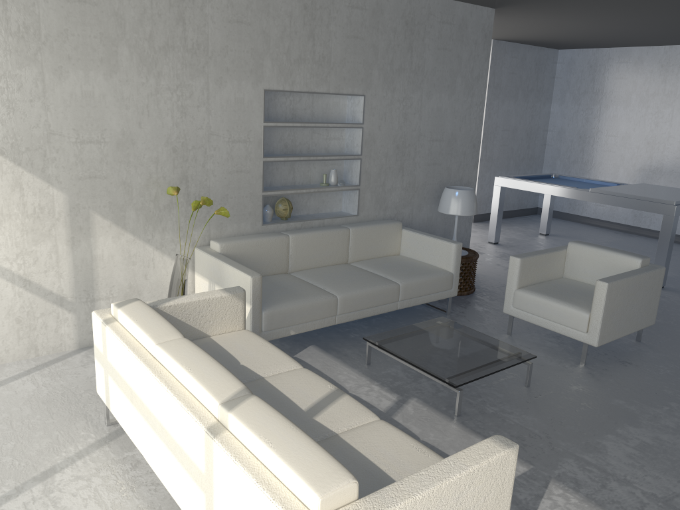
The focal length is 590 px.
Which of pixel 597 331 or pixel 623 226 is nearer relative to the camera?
pixel 597 331

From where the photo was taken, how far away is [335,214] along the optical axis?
4.96 metres

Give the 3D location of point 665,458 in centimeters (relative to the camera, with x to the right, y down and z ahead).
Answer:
(160, 100, 290)

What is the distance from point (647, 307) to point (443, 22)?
284 cm

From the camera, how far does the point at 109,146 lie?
3.61m

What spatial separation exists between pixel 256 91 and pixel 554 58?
626 cm

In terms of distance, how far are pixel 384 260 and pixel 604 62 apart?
5.58 m

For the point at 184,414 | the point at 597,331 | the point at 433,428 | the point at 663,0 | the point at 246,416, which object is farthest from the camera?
the point at 663,0

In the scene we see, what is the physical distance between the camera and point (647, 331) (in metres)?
4.57

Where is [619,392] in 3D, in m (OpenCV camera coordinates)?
(1.69, 0.83, 3.56)

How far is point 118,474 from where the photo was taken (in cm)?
258

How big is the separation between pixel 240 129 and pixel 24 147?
4.50 ft

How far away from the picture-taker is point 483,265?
20.4 ft

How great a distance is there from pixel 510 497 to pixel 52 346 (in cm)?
295

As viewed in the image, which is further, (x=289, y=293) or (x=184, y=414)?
(x=289, y=293)

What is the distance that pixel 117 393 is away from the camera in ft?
8.64

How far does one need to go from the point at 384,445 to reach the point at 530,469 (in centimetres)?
95

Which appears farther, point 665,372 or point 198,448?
point 665,372

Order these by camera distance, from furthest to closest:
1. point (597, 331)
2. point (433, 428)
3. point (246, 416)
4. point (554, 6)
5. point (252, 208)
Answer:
1. point (554, 6)
2. point (252, 208)
3. point (597, 331)
4. point (433, 428)
5. point (246, 416)

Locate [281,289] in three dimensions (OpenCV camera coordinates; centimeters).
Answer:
(-39, 23, 393)

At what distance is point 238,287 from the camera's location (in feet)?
10.8

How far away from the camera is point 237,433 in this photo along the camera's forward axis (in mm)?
1840

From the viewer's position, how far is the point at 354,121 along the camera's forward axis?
191 inches
